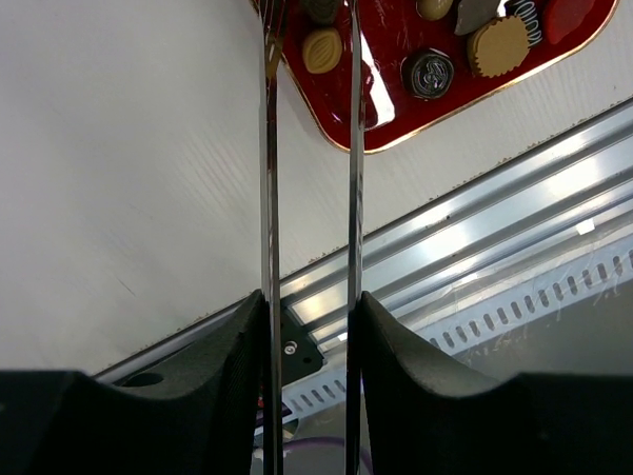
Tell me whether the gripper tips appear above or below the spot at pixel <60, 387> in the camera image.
above
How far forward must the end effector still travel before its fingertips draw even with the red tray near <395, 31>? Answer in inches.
6.1
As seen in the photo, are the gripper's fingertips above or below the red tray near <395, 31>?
below
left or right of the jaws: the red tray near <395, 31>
right
